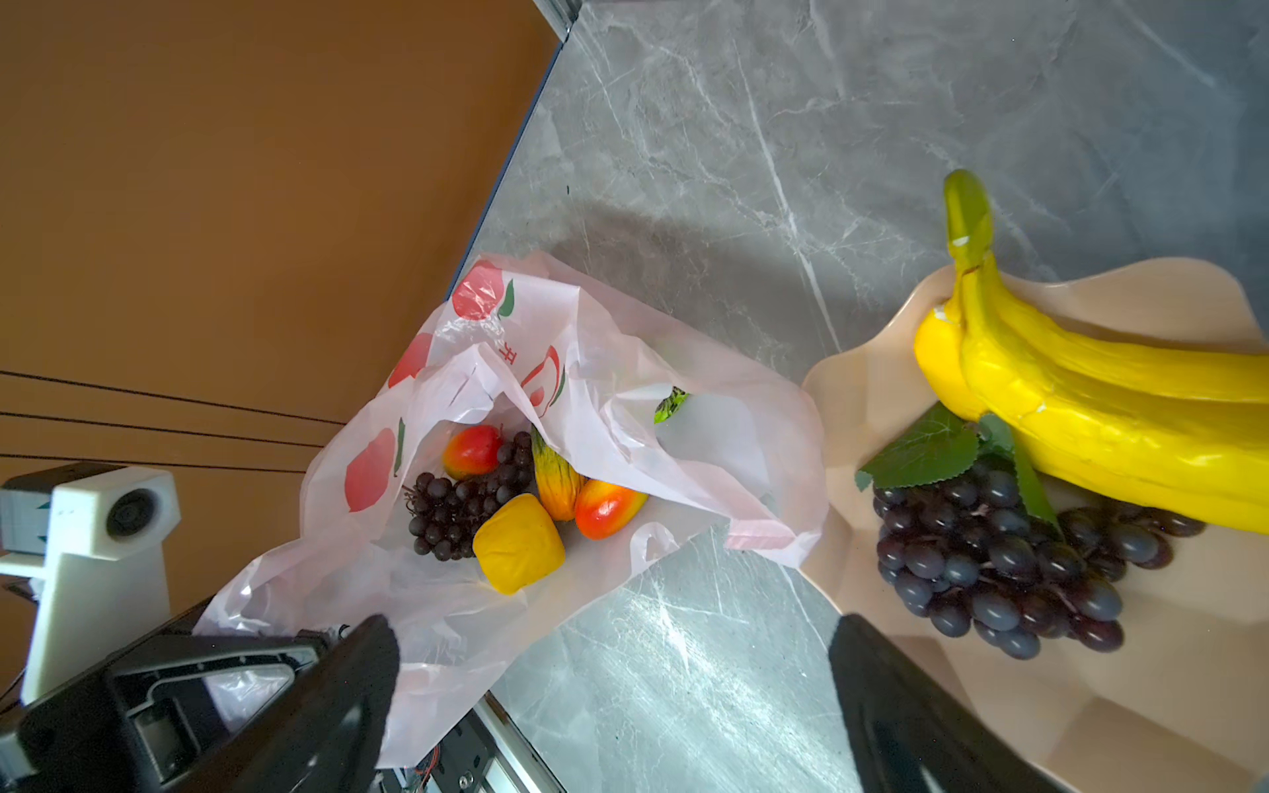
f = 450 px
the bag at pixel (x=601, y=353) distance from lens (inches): 10.4
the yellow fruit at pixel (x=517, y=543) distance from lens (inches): 15.1
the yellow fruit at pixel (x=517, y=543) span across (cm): 6.8
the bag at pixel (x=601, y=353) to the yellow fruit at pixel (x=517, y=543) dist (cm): 20.2
